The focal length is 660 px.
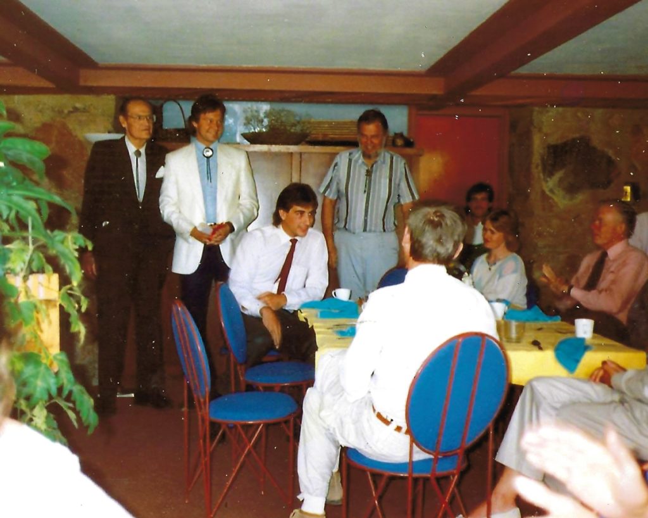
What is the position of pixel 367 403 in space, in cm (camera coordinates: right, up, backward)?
(14, -48, -220)

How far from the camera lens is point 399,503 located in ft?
9.44

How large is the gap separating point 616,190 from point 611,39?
77.8 inches

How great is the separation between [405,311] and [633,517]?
1052 millimetres

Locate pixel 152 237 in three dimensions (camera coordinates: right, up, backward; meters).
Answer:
(-1.02, 0.13, -3.95)

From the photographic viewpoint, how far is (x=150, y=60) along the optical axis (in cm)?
450

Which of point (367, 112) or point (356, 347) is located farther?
point (367, 112)

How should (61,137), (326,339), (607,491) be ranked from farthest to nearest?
(61,137) > (326,339) > (607,491)

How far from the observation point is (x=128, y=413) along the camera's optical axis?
13.3ft

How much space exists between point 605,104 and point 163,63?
3.46m

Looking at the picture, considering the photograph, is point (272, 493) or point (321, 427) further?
point (272, 493)

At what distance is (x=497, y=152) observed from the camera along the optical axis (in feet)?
19.5

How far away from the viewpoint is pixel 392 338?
6.63ft

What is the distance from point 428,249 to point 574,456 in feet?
3.29

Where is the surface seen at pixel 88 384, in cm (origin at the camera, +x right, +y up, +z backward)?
(-169, -90, -477)

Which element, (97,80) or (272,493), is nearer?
(272,493)

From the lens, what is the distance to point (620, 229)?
11.3 feet

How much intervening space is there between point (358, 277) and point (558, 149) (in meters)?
2.19

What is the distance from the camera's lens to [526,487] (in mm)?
1067

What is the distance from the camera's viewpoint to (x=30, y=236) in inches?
77.0

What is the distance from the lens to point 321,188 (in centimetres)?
461

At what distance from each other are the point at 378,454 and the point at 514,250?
1934 mm

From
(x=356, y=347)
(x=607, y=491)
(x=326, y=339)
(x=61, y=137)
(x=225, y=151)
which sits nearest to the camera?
(x=607, y=491)
